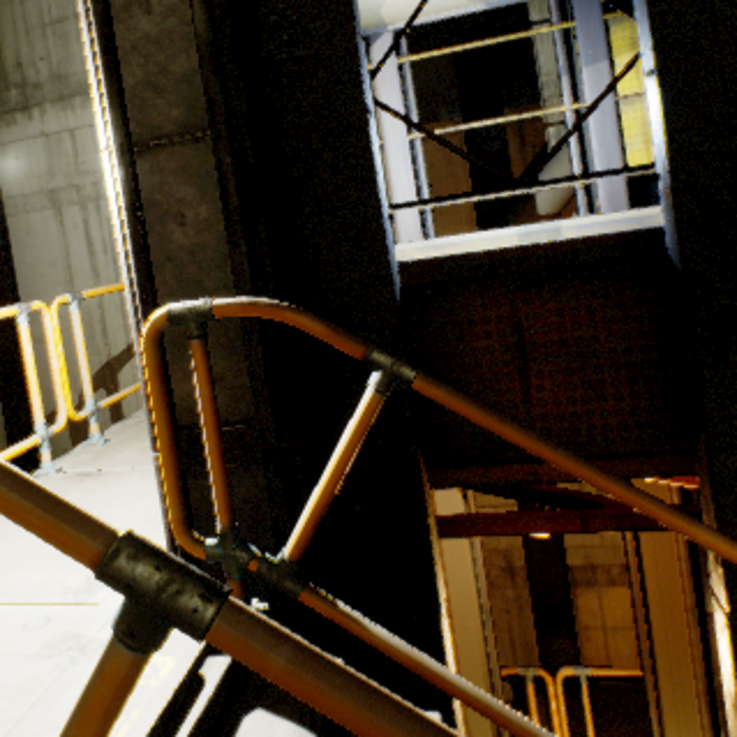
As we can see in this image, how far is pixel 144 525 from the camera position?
173 inches

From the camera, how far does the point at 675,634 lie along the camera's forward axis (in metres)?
7.60

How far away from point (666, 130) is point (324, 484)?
2095mm

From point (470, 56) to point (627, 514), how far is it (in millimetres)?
6718

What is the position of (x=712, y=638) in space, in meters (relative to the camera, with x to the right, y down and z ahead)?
(3.04, 2.36, 7.57)

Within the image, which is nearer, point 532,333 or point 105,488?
point 532,333

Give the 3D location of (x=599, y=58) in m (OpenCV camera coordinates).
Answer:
(1.93, -2.66, 6.26)

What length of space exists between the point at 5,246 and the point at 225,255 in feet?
28.7

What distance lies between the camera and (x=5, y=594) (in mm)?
3700

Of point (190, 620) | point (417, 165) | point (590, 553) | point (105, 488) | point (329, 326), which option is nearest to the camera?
point (190, 620)

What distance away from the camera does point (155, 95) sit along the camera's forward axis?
3227mm

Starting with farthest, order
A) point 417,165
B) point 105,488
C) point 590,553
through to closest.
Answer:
point 590,553, point 417,165, point 105,488

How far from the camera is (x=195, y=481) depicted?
3.62m

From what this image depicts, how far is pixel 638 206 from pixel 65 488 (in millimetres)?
5244

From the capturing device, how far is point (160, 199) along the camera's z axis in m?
3.34

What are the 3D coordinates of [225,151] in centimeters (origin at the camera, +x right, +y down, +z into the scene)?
(-65, -99, 318)

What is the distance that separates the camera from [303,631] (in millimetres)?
3629

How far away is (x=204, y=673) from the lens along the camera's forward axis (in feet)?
9.87

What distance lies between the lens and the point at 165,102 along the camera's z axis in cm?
323

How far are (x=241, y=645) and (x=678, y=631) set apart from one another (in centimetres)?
725

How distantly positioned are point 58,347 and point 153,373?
131 inches

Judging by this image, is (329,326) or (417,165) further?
(417,165)

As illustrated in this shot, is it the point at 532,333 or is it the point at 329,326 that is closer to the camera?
the point at 329,326
